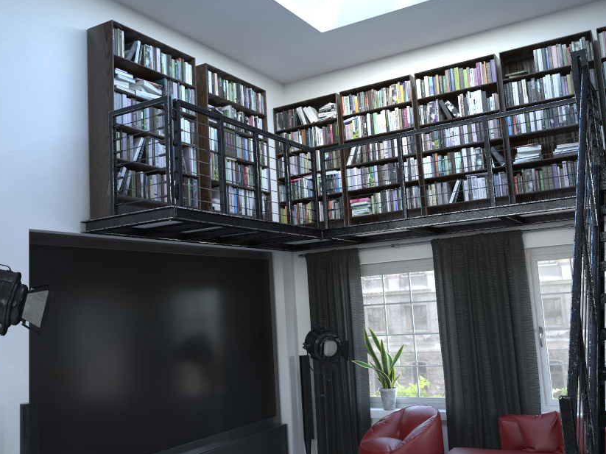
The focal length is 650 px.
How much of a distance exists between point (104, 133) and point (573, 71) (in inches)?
139

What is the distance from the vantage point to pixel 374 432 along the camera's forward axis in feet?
21.6

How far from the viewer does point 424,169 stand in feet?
22.3

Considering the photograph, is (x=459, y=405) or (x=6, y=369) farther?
(x=459, y=405)

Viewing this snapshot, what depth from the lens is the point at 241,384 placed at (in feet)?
22.5

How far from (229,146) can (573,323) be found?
14.4ft

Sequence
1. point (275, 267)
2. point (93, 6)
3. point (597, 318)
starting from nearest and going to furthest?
1. point (597, 318)
2. point (93, 6)
3. point (275, 267)

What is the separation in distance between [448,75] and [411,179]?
1134mm

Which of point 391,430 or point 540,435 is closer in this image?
point 540,435

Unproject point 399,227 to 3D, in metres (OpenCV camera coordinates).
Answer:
(0.91, 0.01, 6.18)

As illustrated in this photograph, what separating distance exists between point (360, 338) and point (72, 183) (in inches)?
140

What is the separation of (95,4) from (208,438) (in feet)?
13.4

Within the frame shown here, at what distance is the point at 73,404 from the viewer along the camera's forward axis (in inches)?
198

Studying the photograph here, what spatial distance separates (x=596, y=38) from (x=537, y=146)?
47.4 inches

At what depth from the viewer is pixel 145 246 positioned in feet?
19.3

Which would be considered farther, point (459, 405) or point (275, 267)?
point (275, 267)

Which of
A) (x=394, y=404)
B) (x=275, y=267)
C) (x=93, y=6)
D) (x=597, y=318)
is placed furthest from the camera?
(x=275, y=267)

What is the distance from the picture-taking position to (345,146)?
21.4ft

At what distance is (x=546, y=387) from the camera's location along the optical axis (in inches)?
251

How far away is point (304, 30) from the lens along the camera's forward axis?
21.6 feet

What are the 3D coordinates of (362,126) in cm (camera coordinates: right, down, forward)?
(66, -111, 721)

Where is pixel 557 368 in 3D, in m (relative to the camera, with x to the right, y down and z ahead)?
(2.48, 1.38, 6.37)

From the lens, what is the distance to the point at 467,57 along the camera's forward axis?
6.92 metres
